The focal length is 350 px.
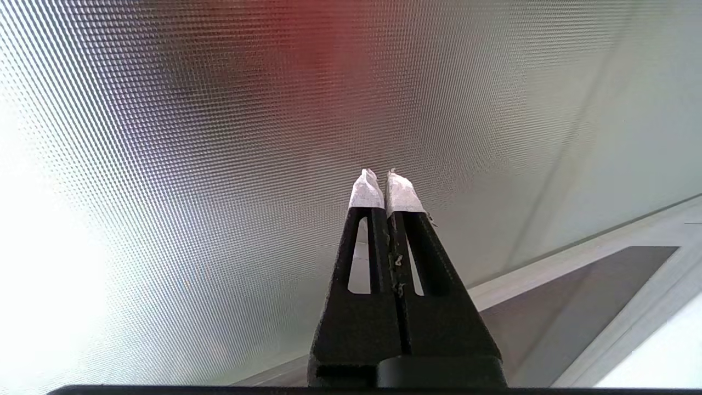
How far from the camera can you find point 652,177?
33.3cm

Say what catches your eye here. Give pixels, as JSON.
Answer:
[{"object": "textured glass panel", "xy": [219, 136]}]
